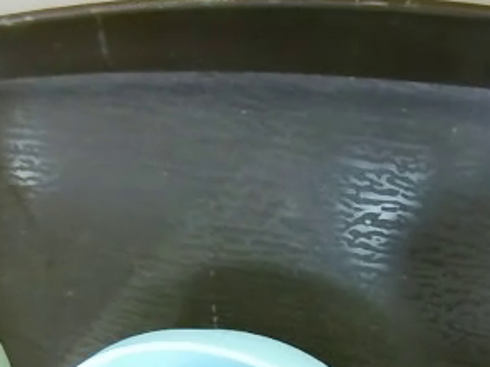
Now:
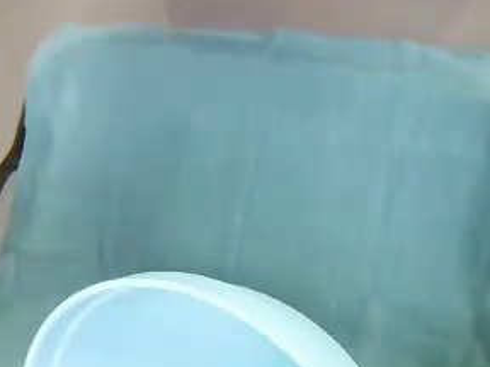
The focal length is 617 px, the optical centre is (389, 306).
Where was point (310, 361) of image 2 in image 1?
moved
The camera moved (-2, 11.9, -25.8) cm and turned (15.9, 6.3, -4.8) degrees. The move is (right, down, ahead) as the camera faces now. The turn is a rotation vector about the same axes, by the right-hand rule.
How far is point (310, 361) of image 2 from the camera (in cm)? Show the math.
In image 1: it moved, so can't triangulate
Depth by eye ~ 12.3 cm
